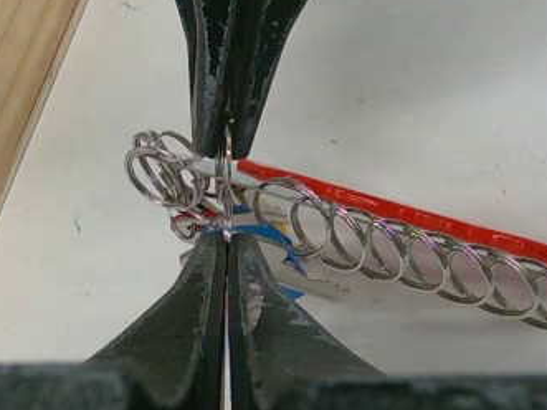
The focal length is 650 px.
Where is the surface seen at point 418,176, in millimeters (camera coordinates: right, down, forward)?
(55, -11, 248)

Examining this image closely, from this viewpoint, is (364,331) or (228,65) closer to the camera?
(228,65)

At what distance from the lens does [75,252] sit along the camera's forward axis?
310 millimetres

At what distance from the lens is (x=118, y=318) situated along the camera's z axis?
28.5 centimetres

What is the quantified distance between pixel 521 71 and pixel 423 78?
0.04 m

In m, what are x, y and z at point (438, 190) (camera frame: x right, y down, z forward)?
(0.061, -0.005, 0.243)

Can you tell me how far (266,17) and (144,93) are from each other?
216mm

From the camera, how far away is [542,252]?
0.697 feet

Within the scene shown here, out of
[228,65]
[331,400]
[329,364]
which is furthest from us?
[228,65]

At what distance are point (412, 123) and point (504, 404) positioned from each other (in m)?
0.23

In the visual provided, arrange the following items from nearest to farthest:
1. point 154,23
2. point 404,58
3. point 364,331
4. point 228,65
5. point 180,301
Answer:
point 180,301 < point 228,65 < point 364,331 < point 404,58 < point 154,23

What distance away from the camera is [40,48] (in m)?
0.36

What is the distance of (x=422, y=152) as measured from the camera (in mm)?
251

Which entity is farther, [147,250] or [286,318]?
[147,250]

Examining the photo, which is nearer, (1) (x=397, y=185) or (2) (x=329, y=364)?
(2) (x=329, y=364)

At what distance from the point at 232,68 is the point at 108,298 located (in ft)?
0.60

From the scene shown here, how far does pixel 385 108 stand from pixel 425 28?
0.04 m

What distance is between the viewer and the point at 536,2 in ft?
0.83

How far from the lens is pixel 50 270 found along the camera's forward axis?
313mm

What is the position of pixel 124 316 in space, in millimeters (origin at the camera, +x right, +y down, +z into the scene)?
(-66, 49, 284)

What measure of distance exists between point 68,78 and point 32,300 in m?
0.13

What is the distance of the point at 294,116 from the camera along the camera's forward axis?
283 millimetres

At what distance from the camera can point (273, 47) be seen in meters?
0.13
